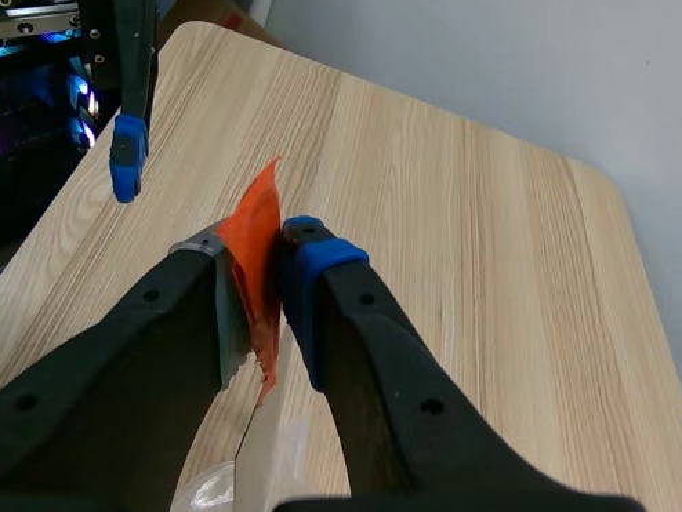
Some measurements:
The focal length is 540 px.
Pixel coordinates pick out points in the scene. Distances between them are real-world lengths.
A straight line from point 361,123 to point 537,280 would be 25.6 centimeters long.
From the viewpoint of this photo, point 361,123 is 61.1 centimeters away.
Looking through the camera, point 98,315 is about 38.4 centimeters away.
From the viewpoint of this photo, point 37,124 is 106.9 centimeters away.
